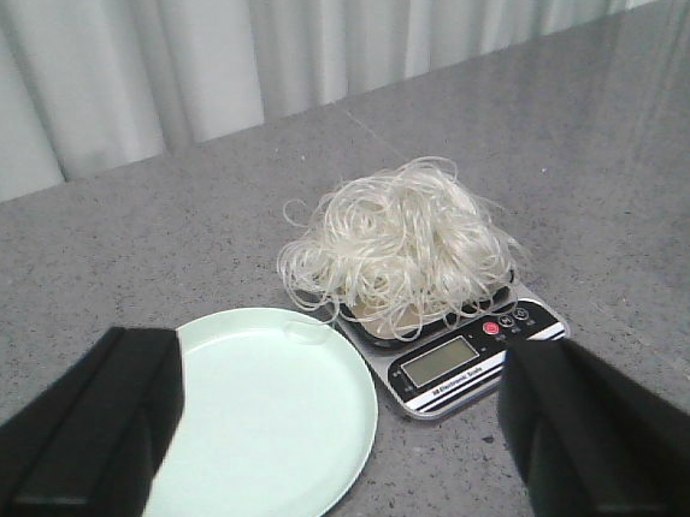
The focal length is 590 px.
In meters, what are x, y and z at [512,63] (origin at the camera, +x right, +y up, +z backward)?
(0.241, 0.282, -0.843)

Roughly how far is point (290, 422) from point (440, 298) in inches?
5.32

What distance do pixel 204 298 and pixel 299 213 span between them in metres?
0.140

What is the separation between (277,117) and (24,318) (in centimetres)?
39.2

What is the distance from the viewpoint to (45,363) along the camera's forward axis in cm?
45.8

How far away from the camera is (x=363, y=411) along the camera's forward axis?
40.2 cm

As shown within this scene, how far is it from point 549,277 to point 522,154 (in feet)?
0.658

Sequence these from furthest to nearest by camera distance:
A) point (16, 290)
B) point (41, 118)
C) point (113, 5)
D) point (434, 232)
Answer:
1. point (41, 118)
2. point (113, 5)
3. point (16, 290)
4. point (434, 232)

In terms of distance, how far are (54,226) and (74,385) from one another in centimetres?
56.0

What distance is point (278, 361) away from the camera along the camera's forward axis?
1.456 feet

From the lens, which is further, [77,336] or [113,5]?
[113,5]

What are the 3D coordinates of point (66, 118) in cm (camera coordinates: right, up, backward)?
(-30.0, 15.2, -63.8)

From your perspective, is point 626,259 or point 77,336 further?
point 626,259

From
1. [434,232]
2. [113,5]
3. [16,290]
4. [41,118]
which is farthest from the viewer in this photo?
[41,118]

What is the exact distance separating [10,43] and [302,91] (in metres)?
0.336

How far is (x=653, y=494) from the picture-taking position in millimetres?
74

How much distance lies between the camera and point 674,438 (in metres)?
0.074

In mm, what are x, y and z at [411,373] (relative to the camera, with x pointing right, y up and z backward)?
(46, -79, -412)

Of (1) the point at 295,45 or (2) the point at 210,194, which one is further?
(1) the point at 295,45

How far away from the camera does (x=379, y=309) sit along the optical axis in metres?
0.433

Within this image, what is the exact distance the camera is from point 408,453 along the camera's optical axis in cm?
39.1

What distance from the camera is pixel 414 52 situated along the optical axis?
80.6 cm

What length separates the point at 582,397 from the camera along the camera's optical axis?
0.090 meters
